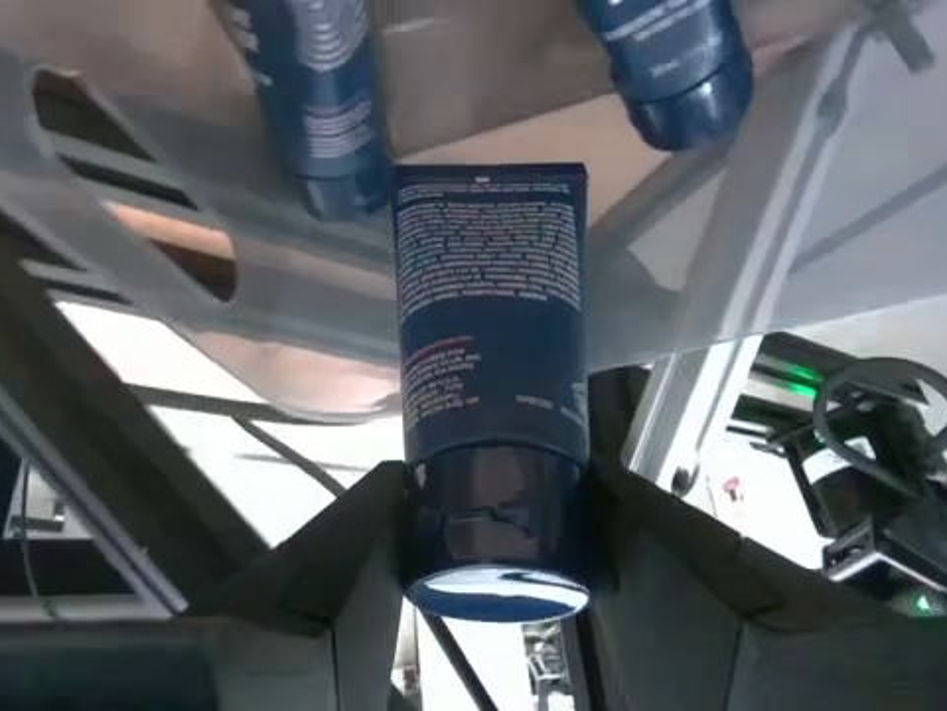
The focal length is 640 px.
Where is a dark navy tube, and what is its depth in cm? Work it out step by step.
Pixel: (488, 218)
Edge pixels: (488, 167), (495, 621)
Size in the image = √((495 - 488)² + (621 - 167)²) = 454 px
Physical size ≈ 7.5 cm
Depth = focal length · physical size / size in the image = 640 · 7.5 / 454 = 10.6 cm
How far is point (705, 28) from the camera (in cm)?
12.5
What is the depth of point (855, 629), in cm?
4.5
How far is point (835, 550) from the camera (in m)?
0.348
